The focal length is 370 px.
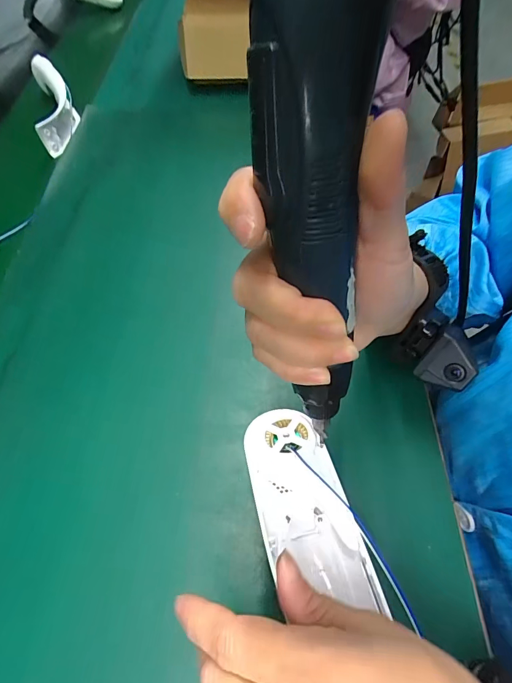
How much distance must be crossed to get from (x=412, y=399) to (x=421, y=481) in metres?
0.056

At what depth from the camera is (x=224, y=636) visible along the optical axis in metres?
0.144

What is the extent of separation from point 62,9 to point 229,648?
0.941m

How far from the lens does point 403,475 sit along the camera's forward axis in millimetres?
258

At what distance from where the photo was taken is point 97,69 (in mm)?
742

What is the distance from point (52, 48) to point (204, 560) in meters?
0.962

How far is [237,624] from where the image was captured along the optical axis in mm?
147

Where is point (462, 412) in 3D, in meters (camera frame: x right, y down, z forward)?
(0.138, 0.047, 0.246)

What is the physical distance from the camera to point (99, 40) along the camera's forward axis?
685 millimetres

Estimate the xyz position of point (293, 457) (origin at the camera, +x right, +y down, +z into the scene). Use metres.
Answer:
(0.024, 0.074, 0.233)

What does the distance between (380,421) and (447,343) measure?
0.081m

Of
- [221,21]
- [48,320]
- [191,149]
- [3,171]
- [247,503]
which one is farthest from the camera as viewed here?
[3,171]

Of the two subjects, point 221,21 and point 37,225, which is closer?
point 37,225

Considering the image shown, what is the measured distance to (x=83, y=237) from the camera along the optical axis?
0.477 m

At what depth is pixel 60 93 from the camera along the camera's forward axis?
0.469 m

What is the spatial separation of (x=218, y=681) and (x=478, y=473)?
18.9cm

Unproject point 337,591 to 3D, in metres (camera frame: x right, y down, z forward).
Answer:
(0.044, 0.136, 0.200)

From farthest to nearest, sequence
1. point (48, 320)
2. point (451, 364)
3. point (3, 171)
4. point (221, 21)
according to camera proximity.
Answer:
point (3, 171), point (221, 21), point (48, 320), point (451, 364)

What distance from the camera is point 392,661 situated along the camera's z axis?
132mm

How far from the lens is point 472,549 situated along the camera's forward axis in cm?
25.0

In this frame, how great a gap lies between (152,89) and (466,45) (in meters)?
0.520

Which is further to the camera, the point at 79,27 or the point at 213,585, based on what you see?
the point at 79,27

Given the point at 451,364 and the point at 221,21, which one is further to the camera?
the point at 221,21
